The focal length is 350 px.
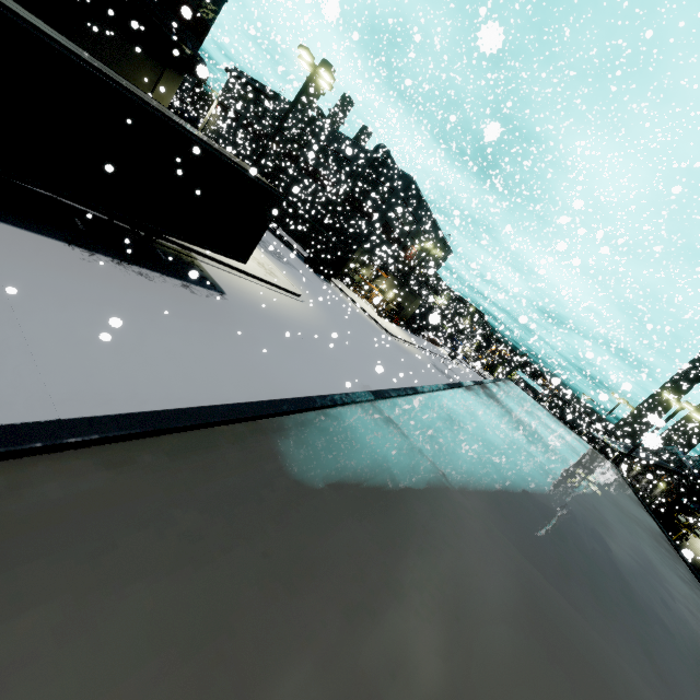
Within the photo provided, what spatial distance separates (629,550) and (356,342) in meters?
19.6

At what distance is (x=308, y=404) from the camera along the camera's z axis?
1.30 m

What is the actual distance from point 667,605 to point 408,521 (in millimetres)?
2187

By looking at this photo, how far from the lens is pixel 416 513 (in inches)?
47.3

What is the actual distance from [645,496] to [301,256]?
149 ft

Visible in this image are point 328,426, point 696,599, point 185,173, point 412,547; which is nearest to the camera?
point 412,547

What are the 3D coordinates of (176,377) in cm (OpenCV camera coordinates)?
(-360, 58, 728)

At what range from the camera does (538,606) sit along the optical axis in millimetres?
1210

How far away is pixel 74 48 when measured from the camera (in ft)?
24.7

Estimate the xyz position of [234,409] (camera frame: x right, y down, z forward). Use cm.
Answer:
(-33, 17, 100)

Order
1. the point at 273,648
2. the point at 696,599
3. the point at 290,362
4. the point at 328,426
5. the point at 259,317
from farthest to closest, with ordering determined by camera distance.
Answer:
the point at 259,317
the point at 290,362
the point at 696,599
the point at 328,426
the point at 273,648

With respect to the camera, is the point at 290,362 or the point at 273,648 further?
the point at 290,362

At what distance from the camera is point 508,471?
2262 millimetres

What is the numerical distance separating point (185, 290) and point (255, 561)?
39.0 feet

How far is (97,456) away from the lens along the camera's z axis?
0.67 meters

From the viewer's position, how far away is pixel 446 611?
92cm

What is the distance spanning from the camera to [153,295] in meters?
9.51

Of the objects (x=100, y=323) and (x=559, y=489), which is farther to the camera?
(x=100, y=323)

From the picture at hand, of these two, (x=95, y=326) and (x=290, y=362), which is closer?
(x=95, y=326)

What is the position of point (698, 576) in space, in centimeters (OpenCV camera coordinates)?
(322, 210, 324)

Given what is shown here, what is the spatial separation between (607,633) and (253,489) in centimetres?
154

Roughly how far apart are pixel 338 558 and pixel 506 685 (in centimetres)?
51

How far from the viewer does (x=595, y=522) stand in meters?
2.61
